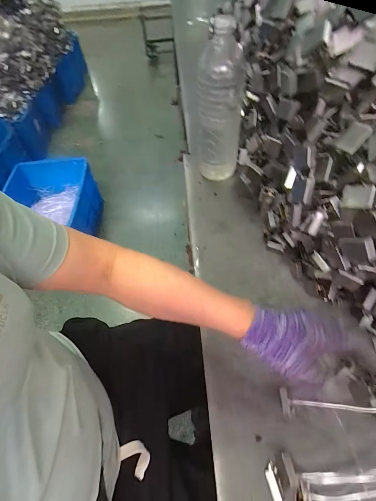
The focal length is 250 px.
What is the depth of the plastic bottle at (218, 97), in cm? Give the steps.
Opposite edges: (221, 14), (221, 180)
Real size ≈ 38.3 cm
Size in the image = 180 - 14 = 166 px
Depth = focal length · real size / size in the image = 250 · 38.3 / 166 = 57.7 cm
